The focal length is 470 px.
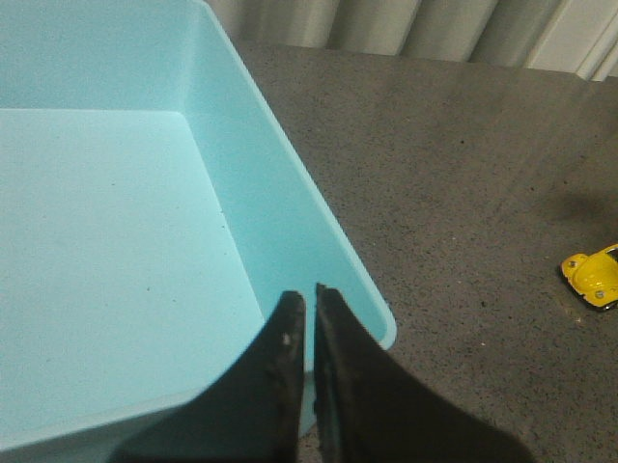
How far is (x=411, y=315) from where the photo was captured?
0.330m

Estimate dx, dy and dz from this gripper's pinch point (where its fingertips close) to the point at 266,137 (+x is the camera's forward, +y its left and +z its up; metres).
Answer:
(0.148, 0.024, 0.075)

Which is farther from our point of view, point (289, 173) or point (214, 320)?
point (214, 320)

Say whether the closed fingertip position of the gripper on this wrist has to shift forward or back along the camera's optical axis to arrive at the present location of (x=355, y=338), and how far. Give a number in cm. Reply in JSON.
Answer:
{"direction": "back", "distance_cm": 2.8}

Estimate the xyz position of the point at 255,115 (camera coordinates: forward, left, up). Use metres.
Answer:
(0.277, 0.032, 0.056)

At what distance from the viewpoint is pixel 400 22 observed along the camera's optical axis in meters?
0.644

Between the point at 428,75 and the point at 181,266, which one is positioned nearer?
the point at 181,266

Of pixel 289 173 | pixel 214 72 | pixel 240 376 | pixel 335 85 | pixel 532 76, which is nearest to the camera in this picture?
pixel 240 376

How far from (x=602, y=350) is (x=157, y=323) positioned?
321 mm

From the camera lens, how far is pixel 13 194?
0.995 feet

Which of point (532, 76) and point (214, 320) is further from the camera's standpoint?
point (532, 76)

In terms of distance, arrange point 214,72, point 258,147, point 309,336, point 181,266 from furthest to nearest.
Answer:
point 214,72 > point 181,266 > point 258,147 > point 309,336

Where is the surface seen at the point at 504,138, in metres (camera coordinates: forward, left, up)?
(0.574, -0.234, 0.089)

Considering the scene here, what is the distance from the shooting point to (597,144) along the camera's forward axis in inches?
25.14

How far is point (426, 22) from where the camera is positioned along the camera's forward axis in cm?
69.0

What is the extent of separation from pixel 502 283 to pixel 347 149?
7.23 inches

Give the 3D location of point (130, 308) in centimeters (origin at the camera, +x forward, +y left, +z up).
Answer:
(26.9, 10.0, -5.4)

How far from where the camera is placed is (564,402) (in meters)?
0.315

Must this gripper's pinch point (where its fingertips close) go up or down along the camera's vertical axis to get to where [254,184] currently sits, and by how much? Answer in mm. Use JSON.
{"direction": "up", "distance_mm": 49}

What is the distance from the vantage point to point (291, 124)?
0.462m

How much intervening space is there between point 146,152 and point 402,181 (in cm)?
22.7

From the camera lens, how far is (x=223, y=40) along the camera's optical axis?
31.8cm

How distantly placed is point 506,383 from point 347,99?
33.3 centimetres

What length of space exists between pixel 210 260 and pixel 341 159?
0.186m

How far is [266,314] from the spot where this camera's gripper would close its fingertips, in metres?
0.169

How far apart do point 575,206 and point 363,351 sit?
0.500m

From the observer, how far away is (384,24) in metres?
0.649
